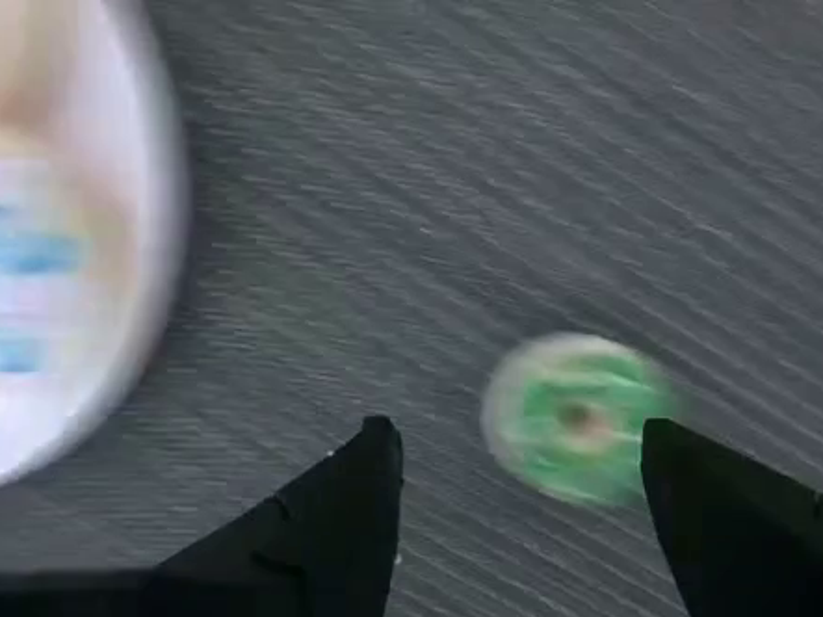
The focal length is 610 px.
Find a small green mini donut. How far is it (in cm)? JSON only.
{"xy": [578, 391], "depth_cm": 17.1}
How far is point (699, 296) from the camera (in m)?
0.18
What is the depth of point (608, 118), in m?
0.17
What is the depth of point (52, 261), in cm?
17.1
